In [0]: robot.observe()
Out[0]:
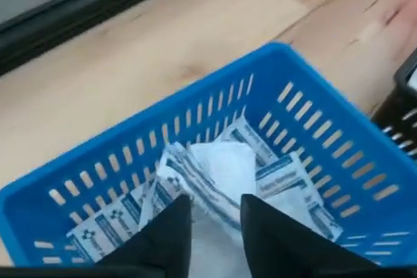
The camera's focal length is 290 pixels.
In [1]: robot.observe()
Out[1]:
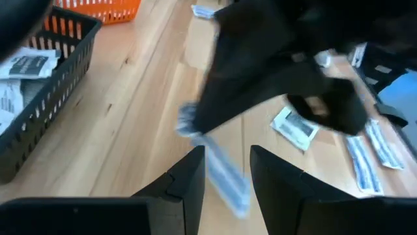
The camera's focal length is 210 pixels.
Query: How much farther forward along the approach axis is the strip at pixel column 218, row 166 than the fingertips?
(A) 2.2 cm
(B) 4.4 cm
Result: A
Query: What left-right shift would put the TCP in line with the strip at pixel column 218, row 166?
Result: Left by 0.5 cm.
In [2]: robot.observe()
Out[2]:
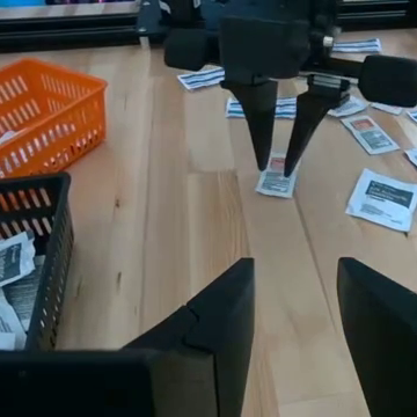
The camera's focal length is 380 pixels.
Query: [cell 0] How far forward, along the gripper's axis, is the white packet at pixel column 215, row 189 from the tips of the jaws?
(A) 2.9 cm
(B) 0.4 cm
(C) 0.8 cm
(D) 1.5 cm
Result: A
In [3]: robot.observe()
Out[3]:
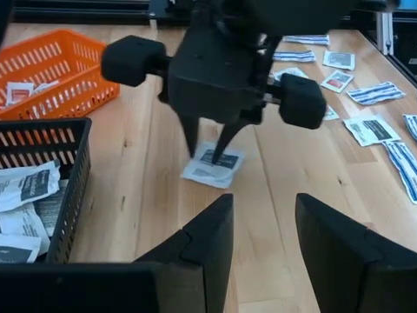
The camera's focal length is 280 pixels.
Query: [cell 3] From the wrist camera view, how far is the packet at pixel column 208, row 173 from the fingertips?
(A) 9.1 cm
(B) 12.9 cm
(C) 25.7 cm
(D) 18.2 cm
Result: D
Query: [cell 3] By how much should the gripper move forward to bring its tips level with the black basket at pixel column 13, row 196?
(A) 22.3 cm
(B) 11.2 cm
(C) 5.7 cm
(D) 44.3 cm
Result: B
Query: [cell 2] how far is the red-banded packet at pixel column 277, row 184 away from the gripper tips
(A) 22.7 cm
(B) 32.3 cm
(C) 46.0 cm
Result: A
